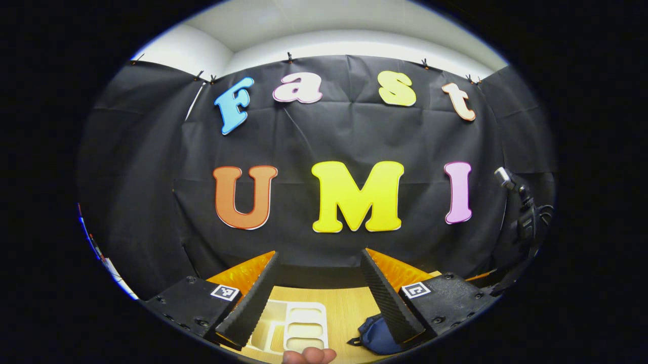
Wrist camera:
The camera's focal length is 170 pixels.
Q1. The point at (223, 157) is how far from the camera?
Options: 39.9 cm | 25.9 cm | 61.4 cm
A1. 61.4 cm

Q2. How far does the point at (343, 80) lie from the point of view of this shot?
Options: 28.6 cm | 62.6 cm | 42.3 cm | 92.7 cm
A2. 62.6 cm

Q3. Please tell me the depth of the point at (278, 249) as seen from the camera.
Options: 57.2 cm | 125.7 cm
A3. 57.2 cm

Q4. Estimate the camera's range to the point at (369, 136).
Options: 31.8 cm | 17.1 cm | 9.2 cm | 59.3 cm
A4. 59.3 cm

